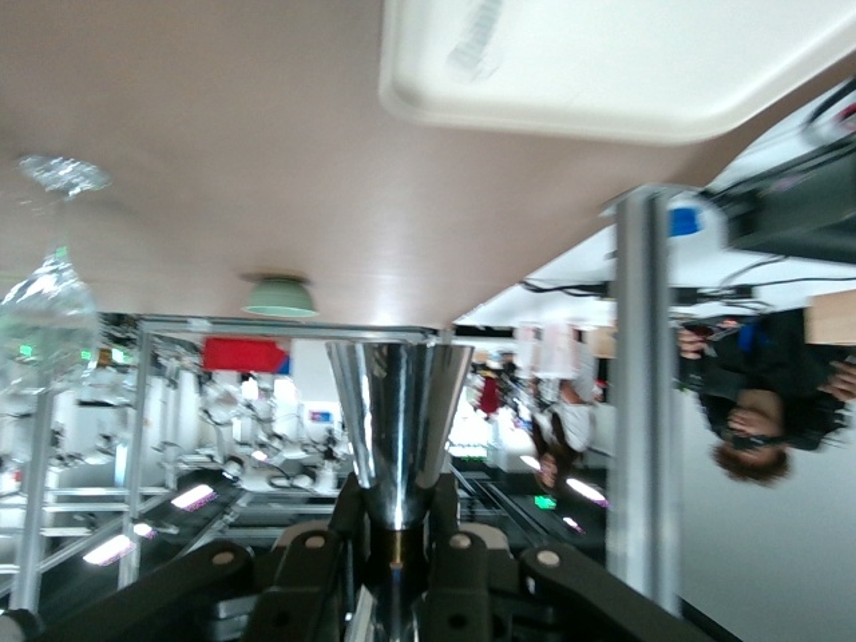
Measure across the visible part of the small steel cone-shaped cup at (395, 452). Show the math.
Real size: about 4.7 cm
Opposite edges: (393, 528), (399, 344)
Size in the image = sqrt((399 - 393)^2 + (528 - 344)^2) = 184 px
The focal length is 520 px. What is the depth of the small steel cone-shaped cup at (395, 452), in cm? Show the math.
Distance from the camera = focal length * real size / size in the image = 520 * 4.7 / 184 = 13.3 cm
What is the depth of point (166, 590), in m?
0.099
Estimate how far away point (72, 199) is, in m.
0.535
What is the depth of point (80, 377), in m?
0.459
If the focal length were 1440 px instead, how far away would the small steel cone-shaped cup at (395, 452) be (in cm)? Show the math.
Distance from the camera = focal length * real size / size in the image = 1440 * 4.7 / 184 = 36.8 cm
